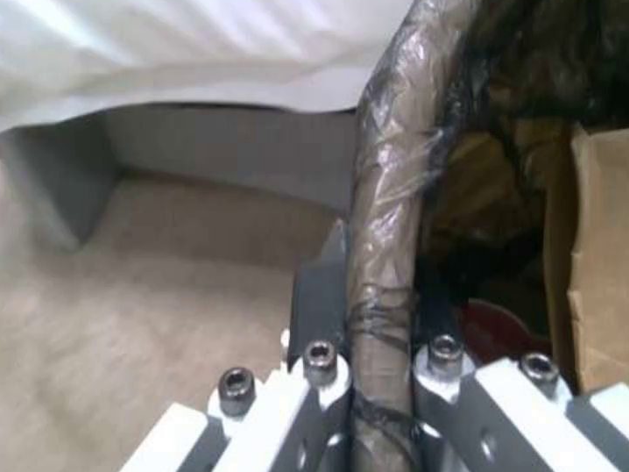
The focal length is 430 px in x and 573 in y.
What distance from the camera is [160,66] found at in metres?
0.364

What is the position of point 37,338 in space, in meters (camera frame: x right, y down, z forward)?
(-0.373, 0.103, 0.576)

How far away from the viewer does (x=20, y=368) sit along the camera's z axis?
0.556 meters

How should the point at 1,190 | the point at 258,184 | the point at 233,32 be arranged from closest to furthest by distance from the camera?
the point at 233,32 < the point at 258,184 < the point at 1,190

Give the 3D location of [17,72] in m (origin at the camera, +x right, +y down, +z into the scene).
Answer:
(-0.282, -0.116, 0.406)

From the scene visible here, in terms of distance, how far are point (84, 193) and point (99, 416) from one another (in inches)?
10.51

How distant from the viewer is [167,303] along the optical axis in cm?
57.0

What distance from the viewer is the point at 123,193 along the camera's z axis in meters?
0.705

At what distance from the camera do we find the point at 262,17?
1.021ft

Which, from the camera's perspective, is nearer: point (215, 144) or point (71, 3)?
point (71, 3)

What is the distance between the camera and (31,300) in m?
0.614

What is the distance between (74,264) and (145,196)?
0.418 ft

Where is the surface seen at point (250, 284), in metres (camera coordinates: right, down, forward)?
(-0.083, 0.048, 0.564)

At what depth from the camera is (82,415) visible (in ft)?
1.657

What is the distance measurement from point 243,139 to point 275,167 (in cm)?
5.0

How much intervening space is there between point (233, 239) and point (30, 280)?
1.023 feet

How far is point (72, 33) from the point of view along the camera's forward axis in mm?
367

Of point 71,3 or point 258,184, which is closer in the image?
point 71,3

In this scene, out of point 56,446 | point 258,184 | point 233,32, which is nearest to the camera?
point 233,32

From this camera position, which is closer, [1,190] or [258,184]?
[258,184]

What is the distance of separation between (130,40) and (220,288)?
276 millimetres

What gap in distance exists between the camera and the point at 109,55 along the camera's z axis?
0.370m

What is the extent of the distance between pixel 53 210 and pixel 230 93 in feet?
1.259
